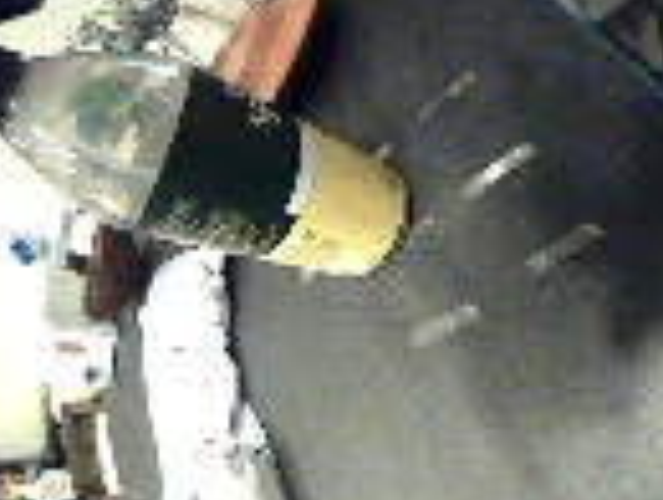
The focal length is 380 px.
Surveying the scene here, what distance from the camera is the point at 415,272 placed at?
0.24 m

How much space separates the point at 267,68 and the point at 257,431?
0.34 metres

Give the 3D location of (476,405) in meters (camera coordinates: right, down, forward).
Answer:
(0.074, 0.085, 0.186)

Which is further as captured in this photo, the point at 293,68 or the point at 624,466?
the point at 293,68

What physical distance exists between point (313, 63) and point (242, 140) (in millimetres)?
271

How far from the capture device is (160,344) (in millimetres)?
413

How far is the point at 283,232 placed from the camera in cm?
20.0

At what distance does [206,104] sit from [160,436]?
17.61 inches

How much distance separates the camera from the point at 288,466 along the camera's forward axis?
306 millimetres

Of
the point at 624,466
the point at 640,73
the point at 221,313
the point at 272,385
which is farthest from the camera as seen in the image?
the point at 221,313

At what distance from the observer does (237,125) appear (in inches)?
6.74

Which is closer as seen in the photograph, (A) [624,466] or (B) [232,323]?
(A) [624,466]

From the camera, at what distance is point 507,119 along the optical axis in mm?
209

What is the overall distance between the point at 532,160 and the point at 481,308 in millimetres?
89

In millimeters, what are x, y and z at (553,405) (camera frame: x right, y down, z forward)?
(103, 77, 154)

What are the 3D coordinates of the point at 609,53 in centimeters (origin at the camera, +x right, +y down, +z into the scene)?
(14.5, -12.1, 16.7)

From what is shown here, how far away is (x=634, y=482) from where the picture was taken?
11.4 centimetres

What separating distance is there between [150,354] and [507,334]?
43.3 centimetres

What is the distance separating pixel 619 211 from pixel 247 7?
71.4cm

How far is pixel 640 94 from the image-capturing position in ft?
0.49

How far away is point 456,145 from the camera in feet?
0.77

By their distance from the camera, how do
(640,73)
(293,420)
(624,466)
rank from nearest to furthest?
(624,466), (640,73), (293,420)

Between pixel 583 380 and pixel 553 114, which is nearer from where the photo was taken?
pixel 583 380
